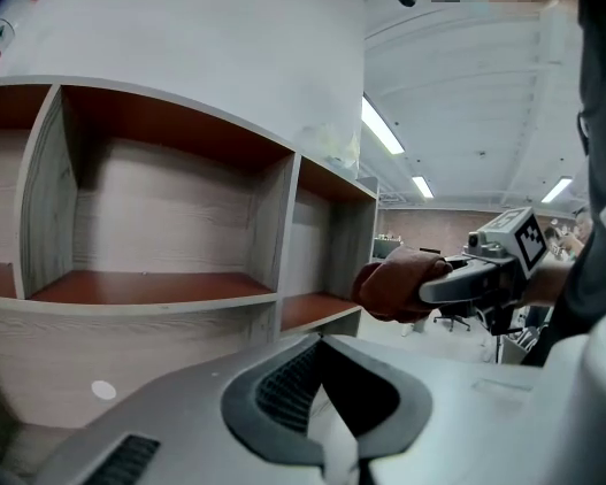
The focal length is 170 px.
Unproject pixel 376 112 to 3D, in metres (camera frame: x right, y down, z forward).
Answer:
(0.706, -1.307, 1.412)

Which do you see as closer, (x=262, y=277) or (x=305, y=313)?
(x=262, y=277)

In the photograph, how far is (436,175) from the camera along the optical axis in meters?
2.960

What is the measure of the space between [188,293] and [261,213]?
0.172 meters

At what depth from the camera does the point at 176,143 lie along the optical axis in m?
0.221

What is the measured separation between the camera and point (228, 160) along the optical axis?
0.936 ft

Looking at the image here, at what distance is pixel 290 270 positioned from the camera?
42.3 centimetres

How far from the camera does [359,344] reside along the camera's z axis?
0.089 meters

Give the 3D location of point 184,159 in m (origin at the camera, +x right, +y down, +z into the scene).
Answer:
(-0.203, -0.143, 0.254)

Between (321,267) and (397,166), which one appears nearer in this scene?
(321,267)

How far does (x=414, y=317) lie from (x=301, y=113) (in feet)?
1.652

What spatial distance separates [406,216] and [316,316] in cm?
511.6

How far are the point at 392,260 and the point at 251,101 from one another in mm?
406

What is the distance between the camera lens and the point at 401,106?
1.652m

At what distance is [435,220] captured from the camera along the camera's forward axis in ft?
12.645

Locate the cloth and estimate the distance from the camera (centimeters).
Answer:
(399,283), 17.6 centimeters

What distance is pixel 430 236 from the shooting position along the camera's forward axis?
3.923 metres

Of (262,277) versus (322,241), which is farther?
(322,241)
